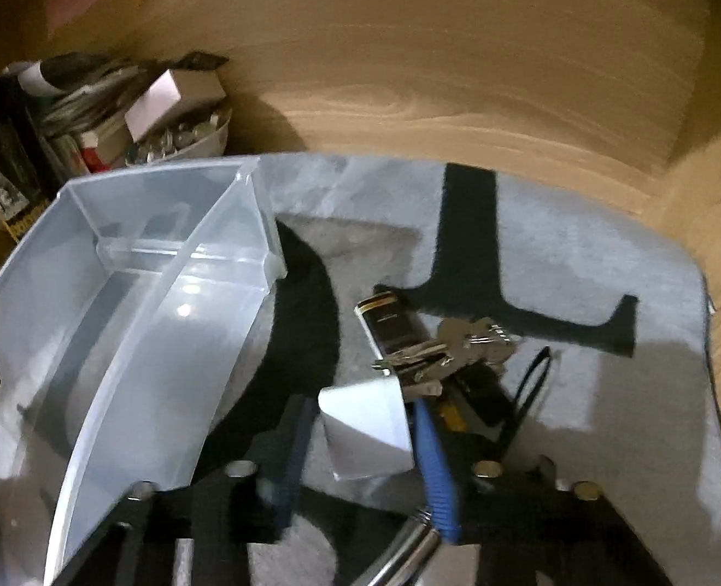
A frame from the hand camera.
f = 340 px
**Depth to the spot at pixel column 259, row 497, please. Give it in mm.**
67 mm

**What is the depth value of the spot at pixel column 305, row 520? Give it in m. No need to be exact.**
0.12 m

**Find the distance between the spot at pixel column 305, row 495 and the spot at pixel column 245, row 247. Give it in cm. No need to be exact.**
13 cm

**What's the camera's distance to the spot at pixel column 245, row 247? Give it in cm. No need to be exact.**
18 cm

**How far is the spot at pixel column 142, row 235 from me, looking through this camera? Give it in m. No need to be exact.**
0.19 m

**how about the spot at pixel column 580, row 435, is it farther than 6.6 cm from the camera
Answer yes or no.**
yes

